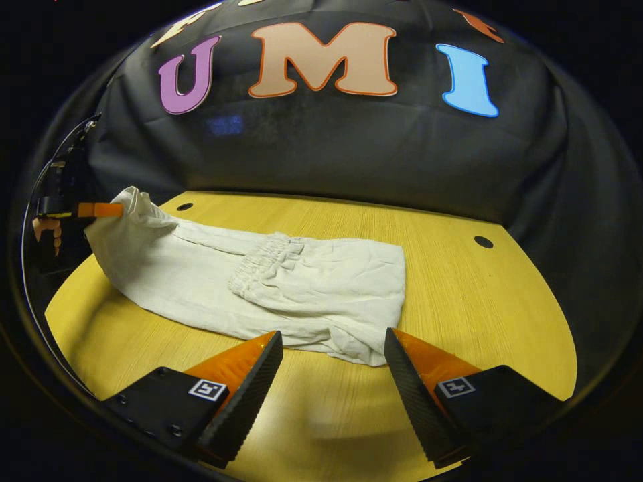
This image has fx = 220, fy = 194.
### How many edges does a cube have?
Twelve edges

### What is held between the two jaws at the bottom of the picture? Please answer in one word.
Nothing

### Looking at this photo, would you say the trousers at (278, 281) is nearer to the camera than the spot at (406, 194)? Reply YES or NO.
YES

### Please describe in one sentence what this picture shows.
A pale, partly folded garment lies on a yellowish wooden table in front of a black backdrop, with robotic equipment in view.

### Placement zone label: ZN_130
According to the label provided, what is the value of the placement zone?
The placement zone is ZN_130.

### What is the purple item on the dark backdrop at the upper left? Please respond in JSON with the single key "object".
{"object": "letter U"}

